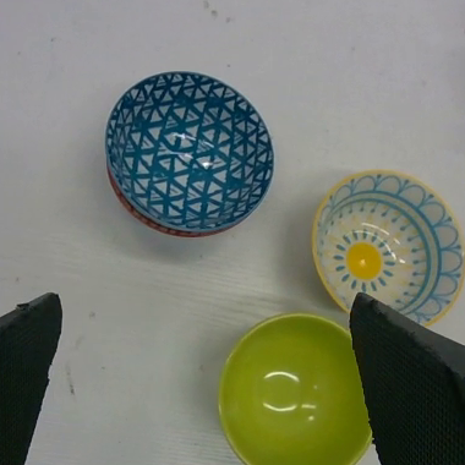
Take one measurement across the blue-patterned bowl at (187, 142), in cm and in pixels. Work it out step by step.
Actual size ≈ 11.5 cm
Edge pixels: (107, 152), (272, 152)
Apparent size = 272 - 107 = 165 px
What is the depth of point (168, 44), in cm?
41.6
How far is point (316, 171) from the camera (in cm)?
41.2
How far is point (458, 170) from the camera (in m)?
0.44
